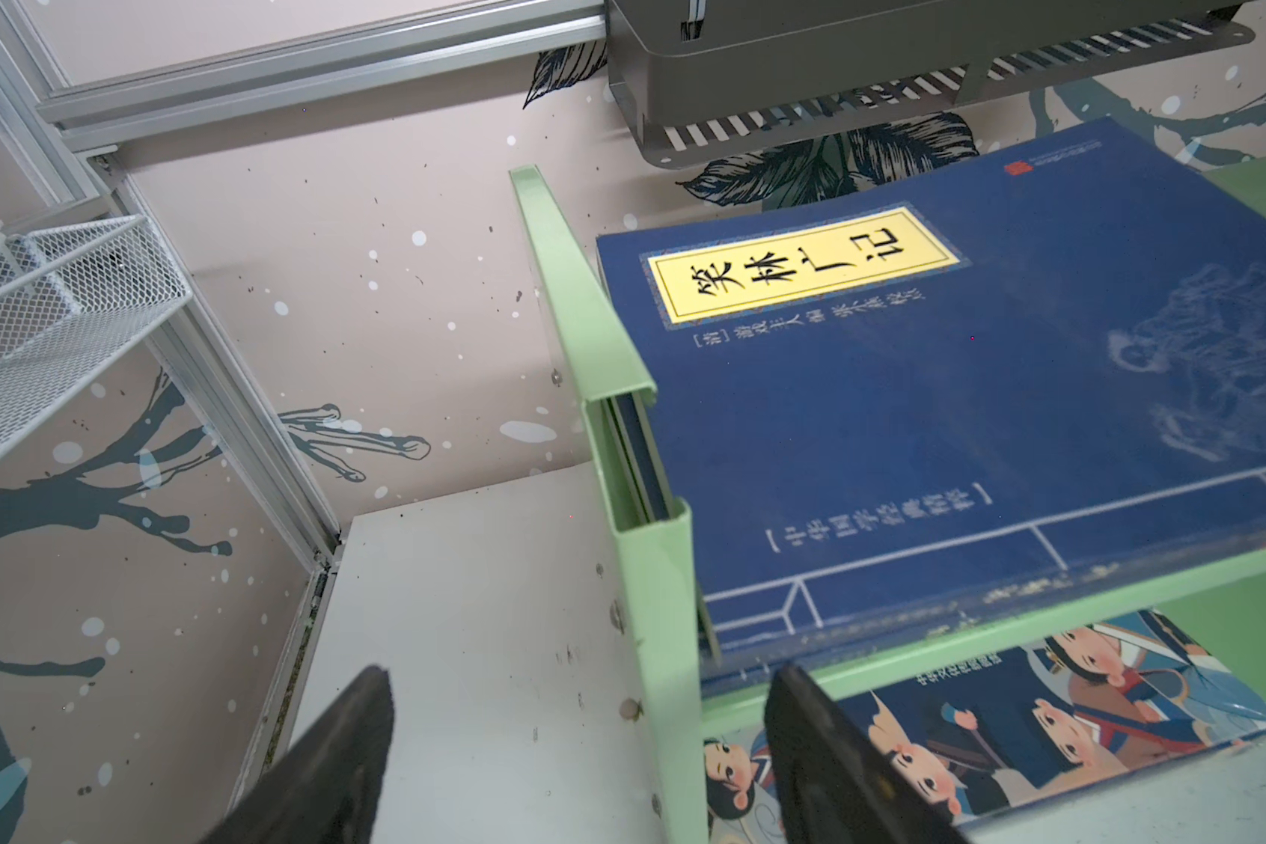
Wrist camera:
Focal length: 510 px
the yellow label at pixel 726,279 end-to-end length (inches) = 3.6
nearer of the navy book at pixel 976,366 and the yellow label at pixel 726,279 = navy book
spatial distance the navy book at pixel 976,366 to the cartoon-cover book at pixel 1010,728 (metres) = 0.178
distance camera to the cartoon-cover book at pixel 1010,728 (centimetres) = 21.3
